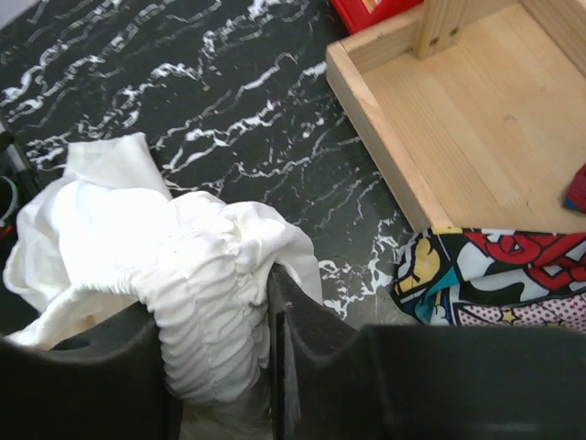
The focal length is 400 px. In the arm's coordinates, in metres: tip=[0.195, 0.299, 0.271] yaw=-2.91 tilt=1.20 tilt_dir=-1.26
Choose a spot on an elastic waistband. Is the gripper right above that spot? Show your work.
Elastic waistband: pixel (214, 321)
Spot straight below the gripper: (229, 271)
Gap right in the image ≈ 0.005 m, after correcting for the viewing angle (in raw pixels, the point is left of the landing spot)
Gap up in the image ≈ -0.022 m
Image right, in the arm's axes = (cos(yaw), sin(yaw)) = (cos(-2.91), sin(-2.91)) = (-0.973, -0.230)
Image up, in the arm's axes = (-sin(yaw), cos(yaw)) = (0.230, -0.973)
Move = gap right × image right + gap up × image up = 0.005 × (-0.973, -0.230) + (-0.022) × (0.230, -0.973) = (-0.010, 0.020) m
New position = tip + move = (0.195, 0.299) + (-0.010, 0.020) = (0.185, 0.319) m
Distance to move = √((-0.010)² + 0.020²) = 0.022 m
Lined up (within 0.02 m)? 0.022 ≥ 0.02, so no
